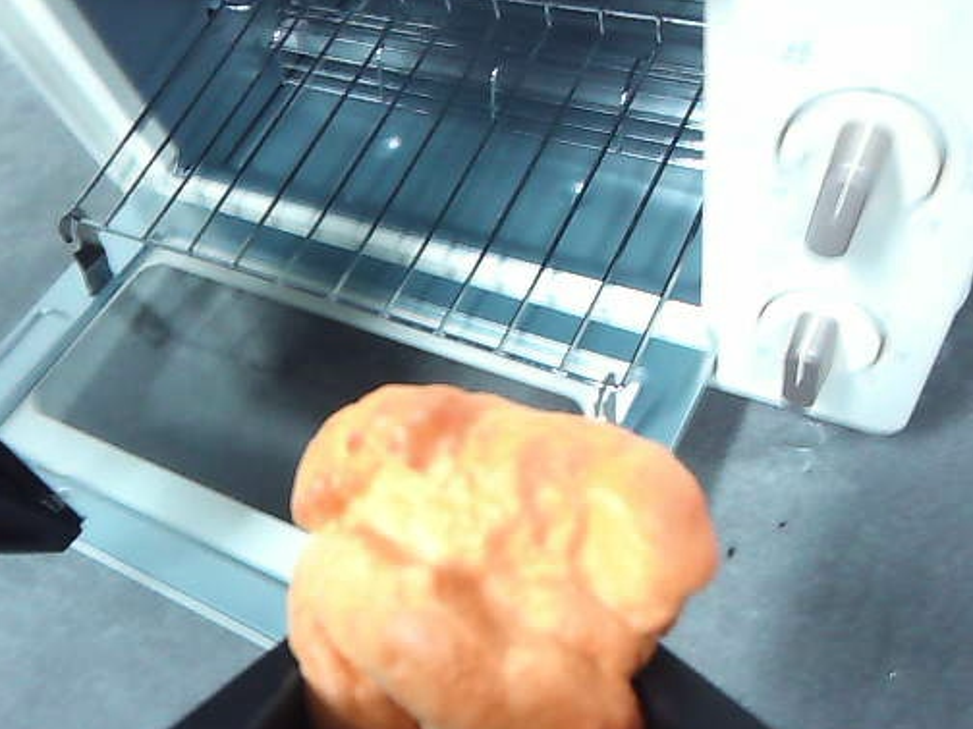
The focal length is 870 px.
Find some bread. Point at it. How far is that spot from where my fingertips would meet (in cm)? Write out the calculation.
Where the fingertips would meet: pixel (470, 647), depth: about 12.3 cm
Bread: pixel (487, 539), depth: about 9.1 cm
Ahead = object depth - fingertip depth = 9.1 - 12.3 = -3.2 cm
Right of the fingertips: about 0.2 cm
Down from the fingertips: about -1.9 cm
Total distance = sqrt(ahead^2 + right^2 + down^2) = sqrt((-3.2)^2 + 0.2^2 + (-1.9)^2) = 3.7 cm
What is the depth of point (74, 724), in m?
0.350
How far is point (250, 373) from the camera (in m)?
0.412
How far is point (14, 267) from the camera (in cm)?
48.3
